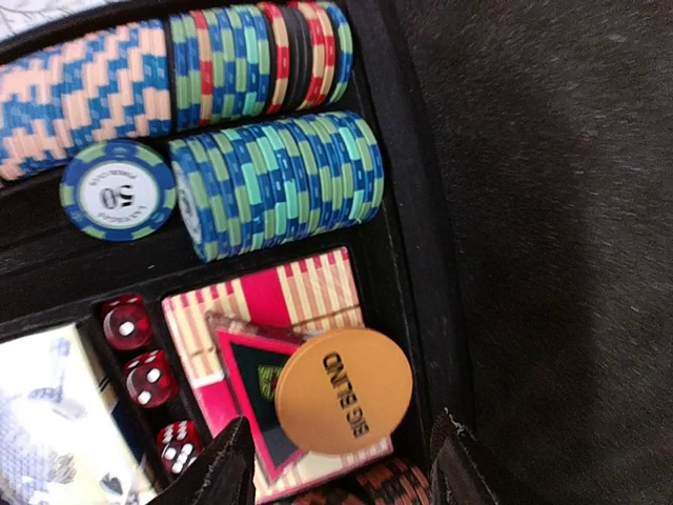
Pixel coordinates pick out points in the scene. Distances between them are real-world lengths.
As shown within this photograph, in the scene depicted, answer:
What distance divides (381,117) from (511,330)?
84 mm

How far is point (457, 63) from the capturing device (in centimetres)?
9.8

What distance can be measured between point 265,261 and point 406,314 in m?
0.051

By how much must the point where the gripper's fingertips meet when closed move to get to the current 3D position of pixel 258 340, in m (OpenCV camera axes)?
(-0.026, -0.025, 0.012)

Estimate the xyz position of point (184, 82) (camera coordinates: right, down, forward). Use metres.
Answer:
(-0.043, -0.047, 0.087)

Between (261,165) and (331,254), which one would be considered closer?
(261,165)

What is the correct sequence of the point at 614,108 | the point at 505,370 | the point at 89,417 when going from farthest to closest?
the point at 505,370 > the point at 89,417 > the point at 614,108

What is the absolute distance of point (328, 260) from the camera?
0.399 ft

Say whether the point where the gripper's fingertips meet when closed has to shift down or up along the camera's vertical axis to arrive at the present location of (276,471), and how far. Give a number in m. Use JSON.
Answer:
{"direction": "down", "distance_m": 0.026}

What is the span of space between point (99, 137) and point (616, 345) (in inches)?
6.60

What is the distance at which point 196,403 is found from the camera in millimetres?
116

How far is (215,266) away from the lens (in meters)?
0.111

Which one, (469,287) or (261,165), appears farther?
(469,287)

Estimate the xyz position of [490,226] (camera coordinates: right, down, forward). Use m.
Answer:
(0.050, -0.008, 0.109)

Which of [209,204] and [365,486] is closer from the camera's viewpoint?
[209,204]

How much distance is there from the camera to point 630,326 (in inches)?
3.14

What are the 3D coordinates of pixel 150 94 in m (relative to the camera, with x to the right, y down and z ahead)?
(-0.052, -0.044, 0.084)

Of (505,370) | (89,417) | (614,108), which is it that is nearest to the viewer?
(614,108)

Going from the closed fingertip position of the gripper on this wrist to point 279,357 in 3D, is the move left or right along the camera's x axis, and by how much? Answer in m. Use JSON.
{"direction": "left", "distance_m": 0.020}

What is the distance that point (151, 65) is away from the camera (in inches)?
3.19

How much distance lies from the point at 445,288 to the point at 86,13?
15.6 centimetres

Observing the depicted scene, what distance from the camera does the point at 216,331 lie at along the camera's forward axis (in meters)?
0.102

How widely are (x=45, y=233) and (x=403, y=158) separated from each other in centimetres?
12.8

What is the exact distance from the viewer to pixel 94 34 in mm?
79

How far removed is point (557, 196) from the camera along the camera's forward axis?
0.292 feet

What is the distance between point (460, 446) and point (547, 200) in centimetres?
7.1

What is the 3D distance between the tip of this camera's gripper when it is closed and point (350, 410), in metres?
0.019
